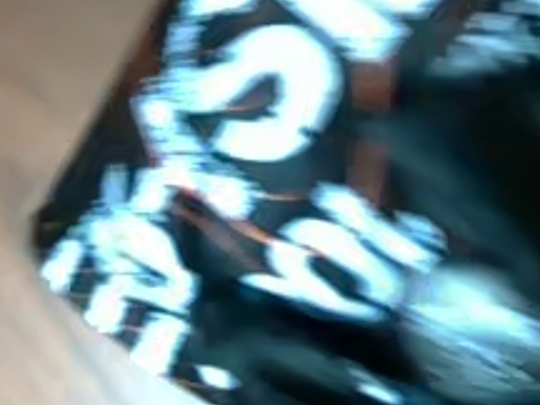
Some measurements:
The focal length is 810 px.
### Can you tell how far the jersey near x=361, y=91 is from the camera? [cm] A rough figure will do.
19

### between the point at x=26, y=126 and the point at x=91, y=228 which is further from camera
point at x=26, y=126

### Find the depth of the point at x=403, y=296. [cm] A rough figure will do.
21

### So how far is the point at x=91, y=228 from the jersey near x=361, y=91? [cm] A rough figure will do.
10

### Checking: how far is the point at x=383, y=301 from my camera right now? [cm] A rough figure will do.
21

